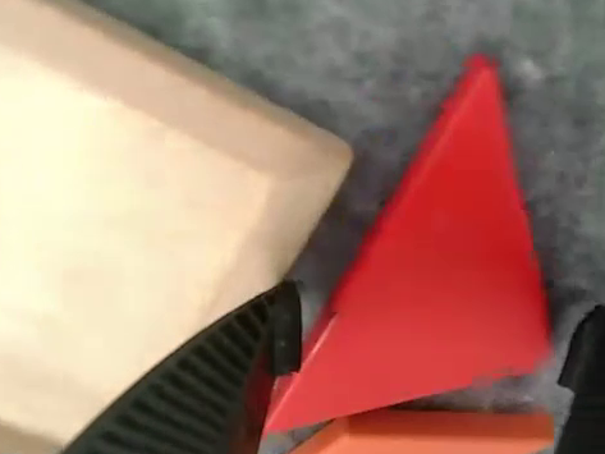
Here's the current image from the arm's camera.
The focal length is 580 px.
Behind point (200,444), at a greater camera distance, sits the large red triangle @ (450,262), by 29 mm.
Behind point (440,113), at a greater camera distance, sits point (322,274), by 21 mm.
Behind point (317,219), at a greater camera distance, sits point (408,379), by 21 mm.
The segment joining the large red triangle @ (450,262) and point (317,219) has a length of 28 mm.
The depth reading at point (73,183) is 118 mm.
